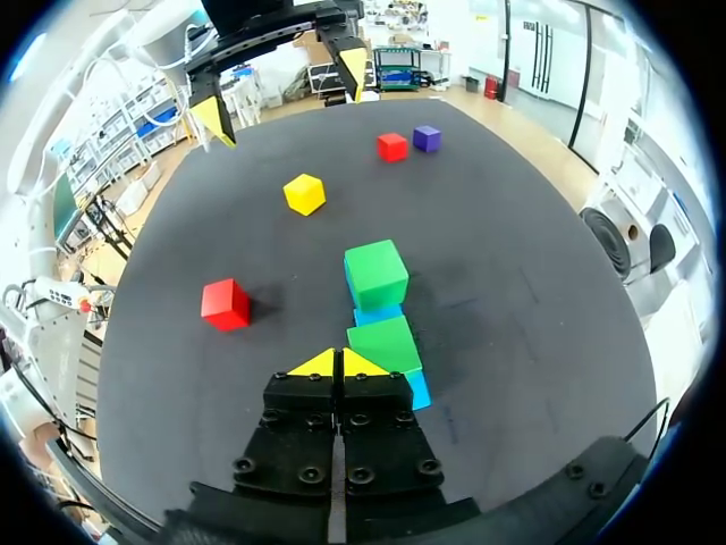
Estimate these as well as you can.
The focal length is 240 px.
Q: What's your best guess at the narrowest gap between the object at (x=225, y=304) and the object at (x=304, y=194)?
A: 11 centimetres.
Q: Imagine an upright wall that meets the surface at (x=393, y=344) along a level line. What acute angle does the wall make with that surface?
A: 88 deg.
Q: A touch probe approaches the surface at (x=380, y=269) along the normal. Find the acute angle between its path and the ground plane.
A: 88 deg.
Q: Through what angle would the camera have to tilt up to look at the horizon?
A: 56 deg.
